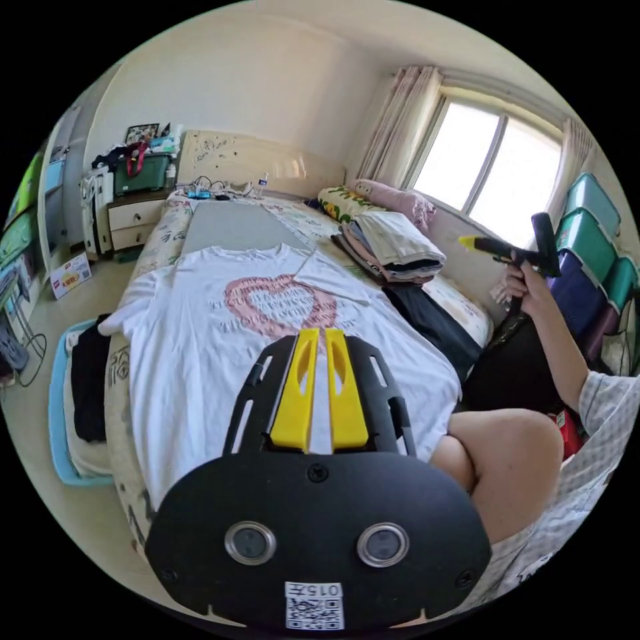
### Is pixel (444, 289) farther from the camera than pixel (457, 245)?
No

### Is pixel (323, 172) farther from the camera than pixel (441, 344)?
Yes

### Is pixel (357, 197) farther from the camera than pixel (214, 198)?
Yes

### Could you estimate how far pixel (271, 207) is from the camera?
The depth is 117.8 centimetres.

